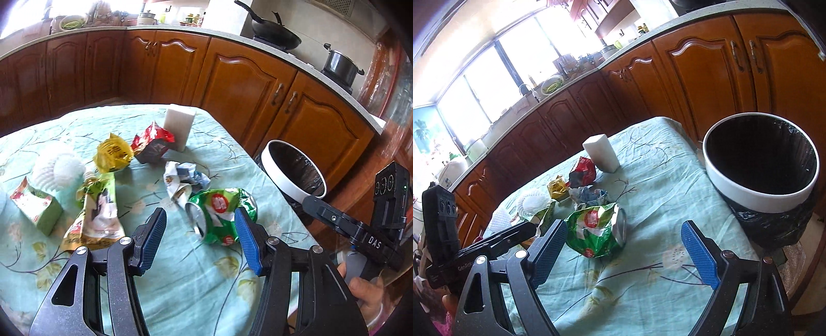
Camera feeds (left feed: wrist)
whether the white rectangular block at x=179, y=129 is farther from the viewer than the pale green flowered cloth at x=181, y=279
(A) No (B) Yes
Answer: (B) Yes
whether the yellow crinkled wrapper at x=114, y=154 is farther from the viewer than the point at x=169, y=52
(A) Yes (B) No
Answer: (B) No
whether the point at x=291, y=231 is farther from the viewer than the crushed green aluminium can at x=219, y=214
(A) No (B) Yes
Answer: (B) Yes
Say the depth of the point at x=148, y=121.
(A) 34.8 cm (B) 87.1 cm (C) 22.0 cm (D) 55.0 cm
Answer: (A) 34.8 cm
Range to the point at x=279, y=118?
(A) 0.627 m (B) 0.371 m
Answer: (A) 0.627 m
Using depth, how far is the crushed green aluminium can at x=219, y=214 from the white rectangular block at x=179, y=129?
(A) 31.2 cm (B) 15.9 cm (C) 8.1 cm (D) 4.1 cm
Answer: (B) 15.9 cm
